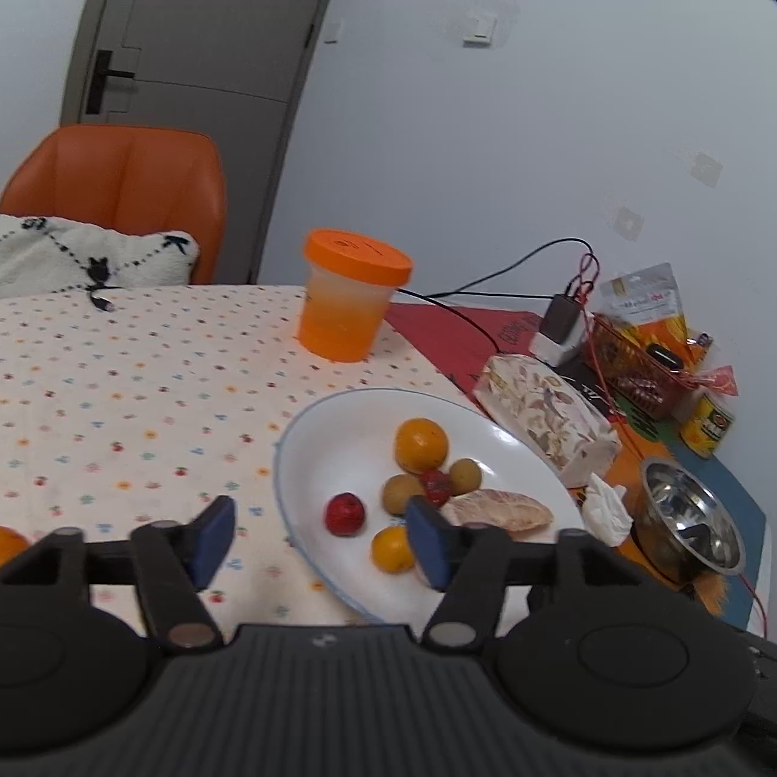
In a list sorted by increasing x-coordinate, would an object exactly at the image centre come before or after the tissue box near <517, 389>? Answer: Before.
To move the tissue box near <517, 389> farther from the middle of the picture, which way would it have to go, right or left? Answer: Right.
